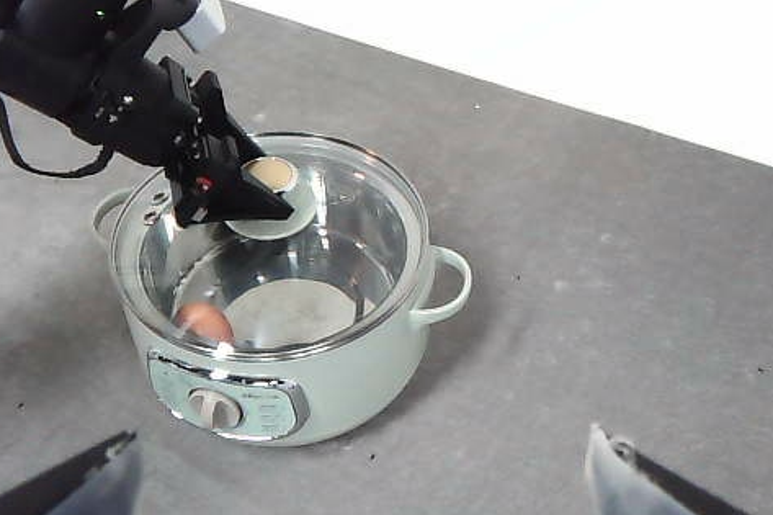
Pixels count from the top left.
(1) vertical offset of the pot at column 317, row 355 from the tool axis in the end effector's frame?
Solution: It's 13.5 cm down in the gripper's frame.
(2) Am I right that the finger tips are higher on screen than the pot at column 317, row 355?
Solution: No.
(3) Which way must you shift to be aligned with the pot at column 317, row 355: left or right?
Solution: Should be left.
